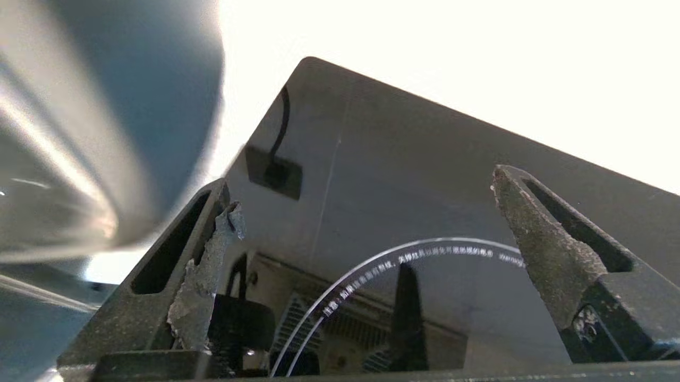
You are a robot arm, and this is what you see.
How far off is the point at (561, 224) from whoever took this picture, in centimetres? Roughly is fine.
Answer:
9 centimetres
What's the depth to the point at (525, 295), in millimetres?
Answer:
158 millimetres
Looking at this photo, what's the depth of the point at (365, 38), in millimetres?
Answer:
205 millimetres
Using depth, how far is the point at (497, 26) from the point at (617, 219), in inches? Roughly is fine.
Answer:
5 inches
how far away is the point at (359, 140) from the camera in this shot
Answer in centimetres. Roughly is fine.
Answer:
18 centimetres
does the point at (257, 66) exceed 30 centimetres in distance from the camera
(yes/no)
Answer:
no
